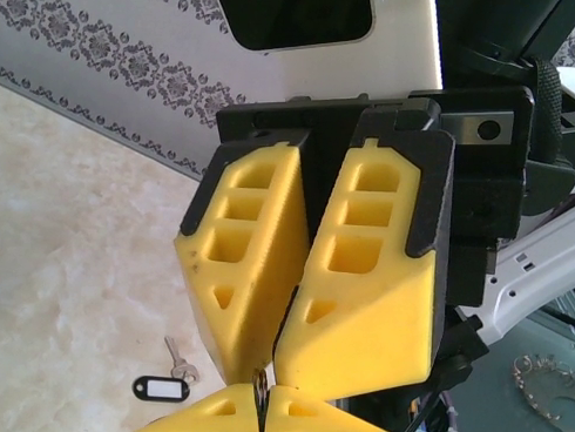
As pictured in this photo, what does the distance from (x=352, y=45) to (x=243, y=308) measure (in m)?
0.087

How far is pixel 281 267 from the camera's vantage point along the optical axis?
11.5cm

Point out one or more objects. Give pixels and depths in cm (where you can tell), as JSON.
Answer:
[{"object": "small key", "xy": [178, 360], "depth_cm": 41.1}, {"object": "beaded metal ring", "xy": [566, 383]}, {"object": "dark tag", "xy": [163, 387], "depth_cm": 38.2}]

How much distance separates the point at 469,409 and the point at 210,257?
1.846 feet

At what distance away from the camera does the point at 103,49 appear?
645 millimetres

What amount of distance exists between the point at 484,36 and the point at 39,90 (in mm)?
679

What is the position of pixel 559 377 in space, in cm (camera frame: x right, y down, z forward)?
(41.0, 24.4, 70.5)

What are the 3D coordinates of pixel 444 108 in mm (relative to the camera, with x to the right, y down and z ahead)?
(47, -32, 144)

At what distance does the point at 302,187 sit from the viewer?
0.130 meters

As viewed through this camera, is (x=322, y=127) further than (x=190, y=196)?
No

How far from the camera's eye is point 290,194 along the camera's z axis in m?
0.121

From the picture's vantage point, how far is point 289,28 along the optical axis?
0.452 ft

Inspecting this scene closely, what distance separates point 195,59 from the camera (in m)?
0.643

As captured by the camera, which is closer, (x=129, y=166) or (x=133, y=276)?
(x=133, y=276)

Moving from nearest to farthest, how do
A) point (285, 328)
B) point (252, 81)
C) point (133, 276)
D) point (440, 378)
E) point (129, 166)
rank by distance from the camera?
point (285, 328)
point (440, 378)
point (133, 276)
point (129, 166)
point (252, 81)

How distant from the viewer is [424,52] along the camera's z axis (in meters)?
0.138

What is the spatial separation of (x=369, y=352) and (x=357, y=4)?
0.092 m

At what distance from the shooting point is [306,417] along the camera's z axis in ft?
0.247
